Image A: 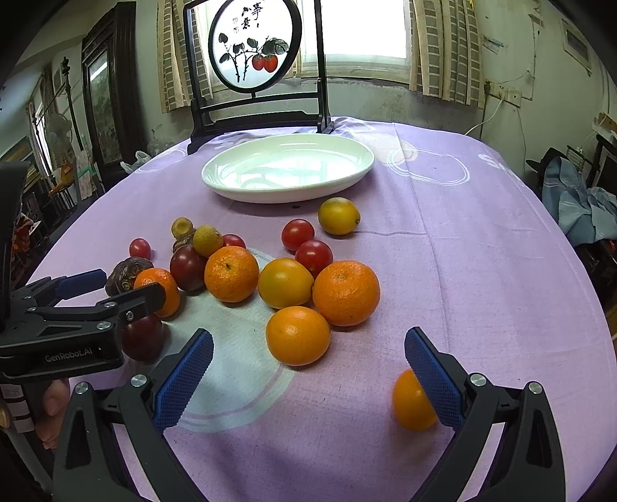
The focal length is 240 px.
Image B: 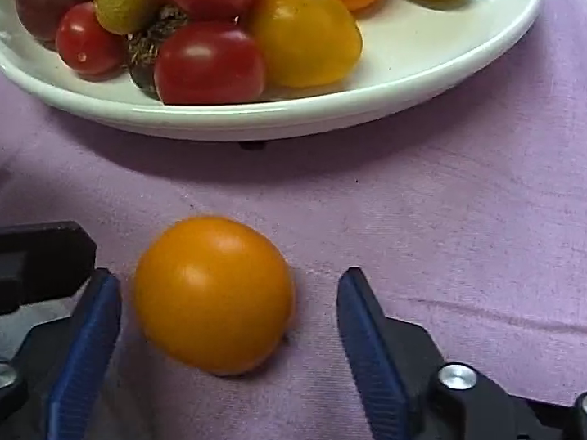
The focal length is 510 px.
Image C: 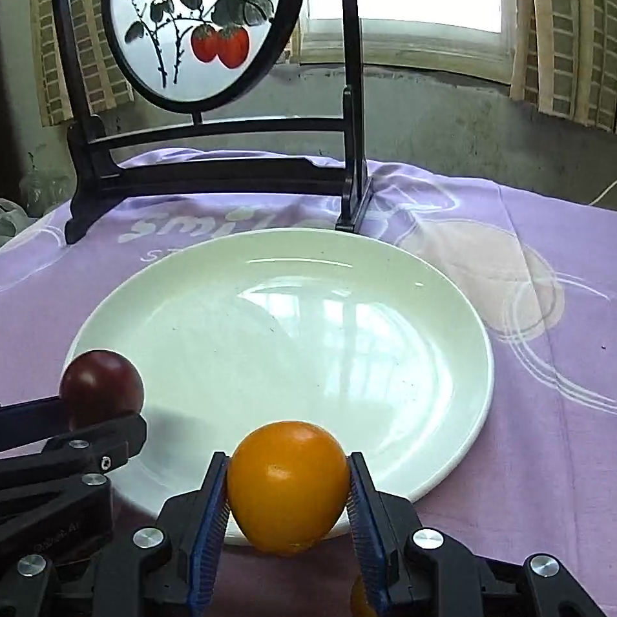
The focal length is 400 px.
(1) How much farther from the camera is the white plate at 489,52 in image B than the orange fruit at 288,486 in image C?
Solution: 31 mm.
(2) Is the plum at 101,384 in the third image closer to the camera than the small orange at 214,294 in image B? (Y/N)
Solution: N.
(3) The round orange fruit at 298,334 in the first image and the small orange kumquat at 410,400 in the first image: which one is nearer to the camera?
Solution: The small orange kumquat.
